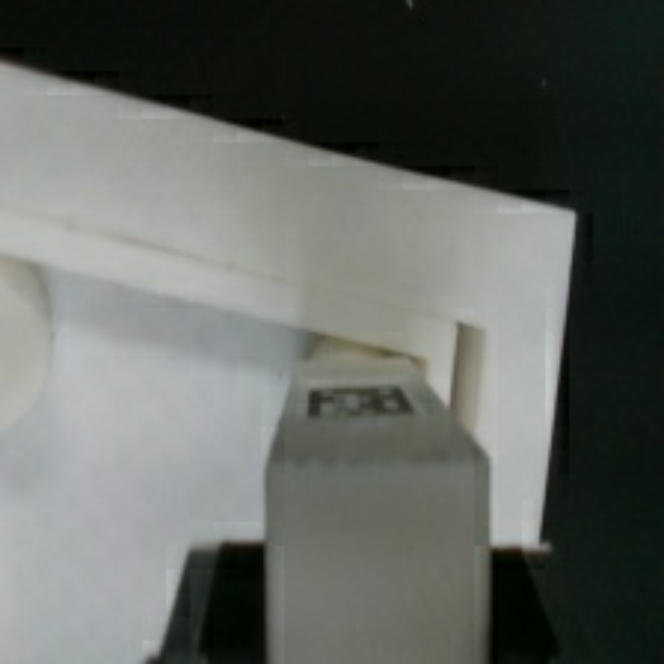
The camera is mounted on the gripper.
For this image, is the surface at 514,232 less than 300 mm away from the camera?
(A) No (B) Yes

B

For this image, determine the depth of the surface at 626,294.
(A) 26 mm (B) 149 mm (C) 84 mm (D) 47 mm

B

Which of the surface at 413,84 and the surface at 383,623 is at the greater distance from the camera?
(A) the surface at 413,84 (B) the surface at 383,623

A

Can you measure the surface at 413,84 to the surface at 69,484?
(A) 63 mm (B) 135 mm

B

